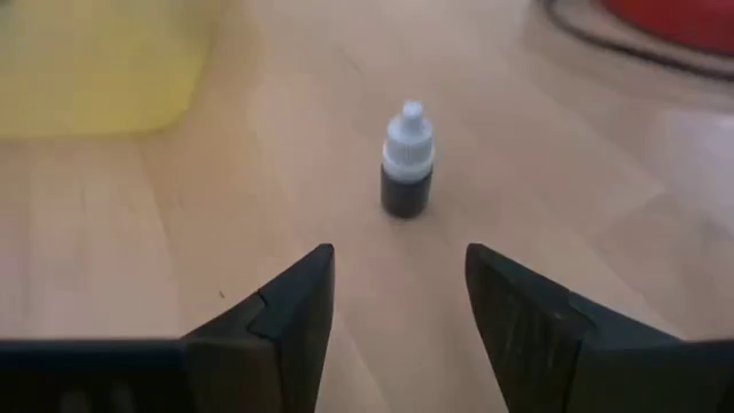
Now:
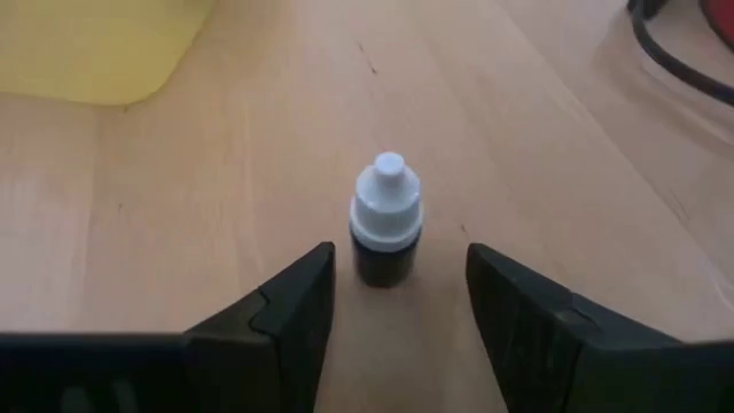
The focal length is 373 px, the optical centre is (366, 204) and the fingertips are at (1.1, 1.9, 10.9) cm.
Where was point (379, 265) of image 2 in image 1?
[403, 194]
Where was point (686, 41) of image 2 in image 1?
[584, 14]
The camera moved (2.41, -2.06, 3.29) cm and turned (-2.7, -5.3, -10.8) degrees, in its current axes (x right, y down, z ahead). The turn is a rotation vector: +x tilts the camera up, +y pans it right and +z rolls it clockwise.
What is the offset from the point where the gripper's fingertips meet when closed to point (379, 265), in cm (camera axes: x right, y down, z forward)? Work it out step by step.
Same point in image 1: (403, 194)
Lens distortion: small
Corrected for the turn = (403, 194) rotated by (2.7, 5.3, 10.8) degrees = (441, 187)
Shift in y = 187 − 265 = -78 px
Pixels from centre = 187 − 204 = -17 px
Depth = (focal length × move down − pixels from centre × move ahead) / shift = (373 × (-2.06) − (-17) × 3.29) / (-78) = (-768.38 − (-55.93)) / (-78) = -712.45 / (-78) = 9.1 cm
Right of the camera = (x − centre x) × depth / focal length = (379 − 366) × 9.1 / 373 = 0.3 cm
Down from the camera = (y − centre y) × depth / focal length = (265 − 204) × 9.1 / 373 = 1.5 cm
From the fingertips = (right, down, depth) − fingertips = (0.3, 1.5, 9.1) − (1.1, 1.9, 10.9) = (-0.8, -0.4, -1.8) cm
Between the fingers? yes
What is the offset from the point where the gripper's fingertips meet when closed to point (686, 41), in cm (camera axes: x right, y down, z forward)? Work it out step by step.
Same point in image 1: (584, 14)
Lens distortion: small, but the point shifts too little to triangulate reliably
Estimated depth ≈ 16.4 cm
Right of the camera ≈ 14.3 cm
Down from the camera ≈ -7.2 cm
From the fingertips = (right, down, depth) − fingertips = (14.3, -7.2, 16.4) − (1.1, 1.9, 10.9) = (13.2, -9.1, 5.5) cm
Between the fingers? no
